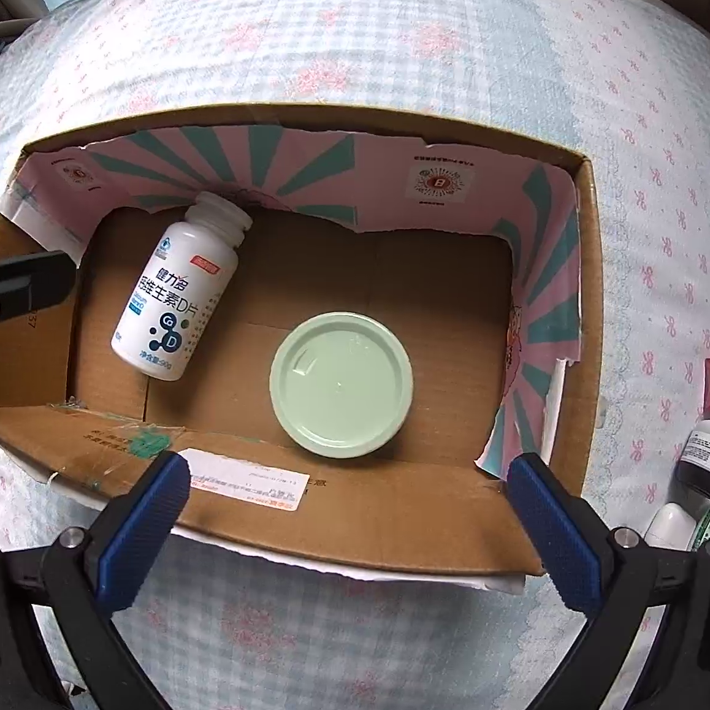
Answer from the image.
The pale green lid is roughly 7 cm across.
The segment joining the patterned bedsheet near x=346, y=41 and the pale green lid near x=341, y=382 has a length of 27 cm.
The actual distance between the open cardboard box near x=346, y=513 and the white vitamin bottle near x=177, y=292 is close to 14 cm.
